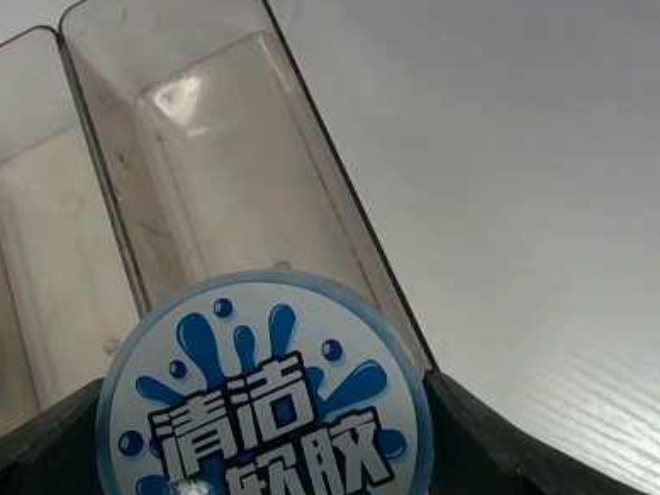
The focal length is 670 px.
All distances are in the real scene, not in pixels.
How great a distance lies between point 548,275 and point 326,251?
0.278 ft

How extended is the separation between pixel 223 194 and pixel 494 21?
13.5 centimetres

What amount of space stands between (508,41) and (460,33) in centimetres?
2.0

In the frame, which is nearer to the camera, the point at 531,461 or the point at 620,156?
the point at 531,461

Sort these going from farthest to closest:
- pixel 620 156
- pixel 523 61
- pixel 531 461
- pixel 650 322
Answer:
pixel 523 61 > pixel 620 156 > pixel 650 322 > pixel 531 461

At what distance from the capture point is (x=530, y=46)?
28.4 cm

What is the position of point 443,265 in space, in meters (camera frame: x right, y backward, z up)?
(0.043, -0.260, -0.007)

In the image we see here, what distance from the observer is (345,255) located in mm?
269

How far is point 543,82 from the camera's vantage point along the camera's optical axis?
27.8cm

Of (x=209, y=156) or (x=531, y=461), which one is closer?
(x=531, y=461)

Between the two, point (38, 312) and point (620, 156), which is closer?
point (620, 156)

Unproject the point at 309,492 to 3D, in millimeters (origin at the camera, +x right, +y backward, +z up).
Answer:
(-4, -114, -43)

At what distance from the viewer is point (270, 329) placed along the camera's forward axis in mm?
119

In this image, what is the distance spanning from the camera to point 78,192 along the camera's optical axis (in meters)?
0.304

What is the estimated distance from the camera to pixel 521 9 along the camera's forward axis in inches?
11.45

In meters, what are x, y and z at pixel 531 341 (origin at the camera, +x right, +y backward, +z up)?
(0.073, -0.244, -0.034)

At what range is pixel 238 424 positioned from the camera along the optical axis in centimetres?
11.6

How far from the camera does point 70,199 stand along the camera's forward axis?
304 mm

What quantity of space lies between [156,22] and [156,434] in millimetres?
209

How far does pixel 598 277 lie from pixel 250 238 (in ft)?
0.443

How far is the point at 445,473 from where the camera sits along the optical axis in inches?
4.17

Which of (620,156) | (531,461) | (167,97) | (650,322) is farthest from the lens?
(167,97)

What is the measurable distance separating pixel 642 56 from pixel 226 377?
231 mm
